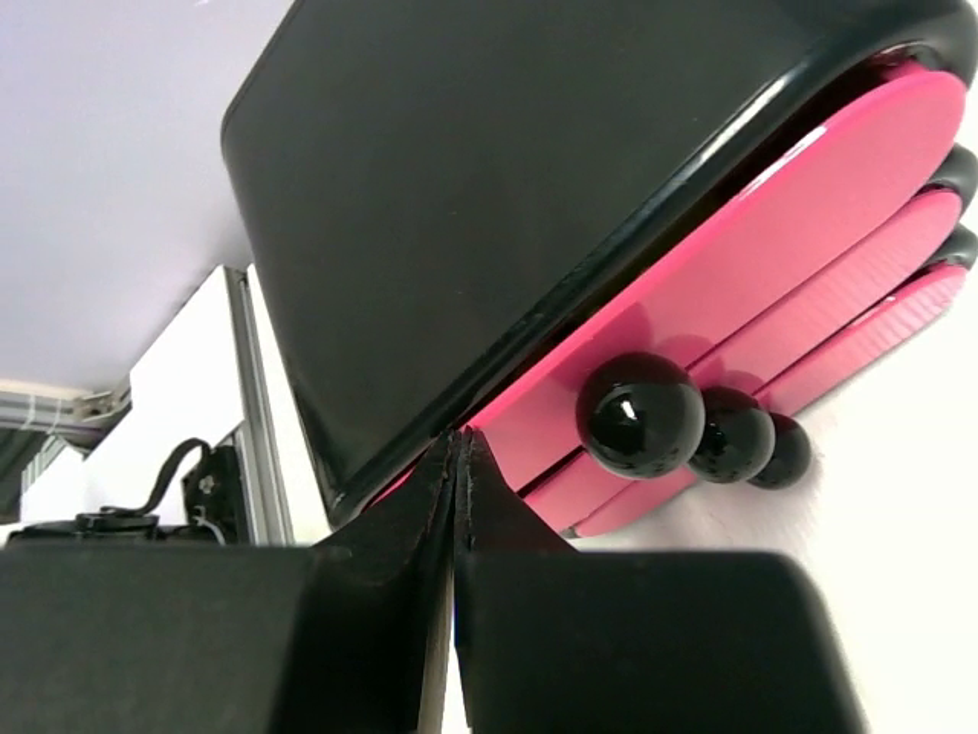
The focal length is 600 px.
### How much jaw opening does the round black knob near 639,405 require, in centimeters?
~3.0 cm.

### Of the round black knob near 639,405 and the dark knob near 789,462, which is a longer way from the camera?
The dark knob.

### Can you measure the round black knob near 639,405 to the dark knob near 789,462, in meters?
~0.126 m.

